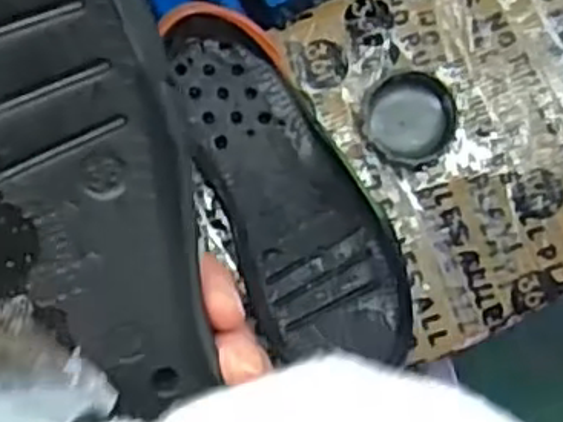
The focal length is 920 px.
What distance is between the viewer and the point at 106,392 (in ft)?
0.812

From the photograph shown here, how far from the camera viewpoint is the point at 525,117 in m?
0.612

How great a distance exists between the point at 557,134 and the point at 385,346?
0.188 meters

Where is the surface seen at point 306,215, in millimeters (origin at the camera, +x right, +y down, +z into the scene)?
(16, 3, 578)

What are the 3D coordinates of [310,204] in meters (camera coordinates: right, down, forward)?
(0.019, -0.004, 0.578)

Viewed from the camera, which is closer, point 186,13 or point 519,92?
point 186,13

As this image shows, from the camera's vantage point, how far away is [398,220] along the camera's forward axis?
60.1cm

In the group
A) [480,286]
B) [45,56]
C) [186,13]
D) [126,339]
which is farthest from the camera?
[480,286]

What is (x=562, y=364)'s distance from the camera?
4.578ft

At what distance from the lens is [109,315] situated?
25.5cm

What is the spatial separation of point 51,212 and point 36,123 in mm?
24

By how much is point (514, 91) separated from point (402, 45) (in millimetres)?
82

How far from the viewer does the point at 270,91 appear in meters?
0.581

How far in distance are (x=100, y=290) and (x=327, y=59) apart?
0.385 m

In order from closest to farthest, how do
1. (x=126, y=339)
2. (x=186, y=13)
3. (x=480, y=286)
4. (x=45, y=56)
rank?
(x=45, y=56) < (x=126, y=339) < (x=186, y=13) < (x=480, y=286)

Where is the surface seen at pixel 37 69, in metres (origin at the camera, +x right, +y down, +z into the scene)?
(-0.061, -0.035, 0.232)

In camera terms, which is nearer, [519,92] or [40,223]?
[40,223]

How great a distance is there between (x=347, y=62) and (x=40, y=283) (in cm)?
39.3

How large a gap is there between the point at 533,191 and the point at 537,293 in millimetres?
68

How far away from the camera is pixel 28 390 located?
238 mm

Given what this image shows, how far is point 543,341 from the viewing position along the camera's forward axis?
4.621ft

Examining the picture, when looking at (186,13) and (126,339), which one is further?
(186,13)

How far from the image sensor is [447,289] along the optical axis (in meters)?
0.598
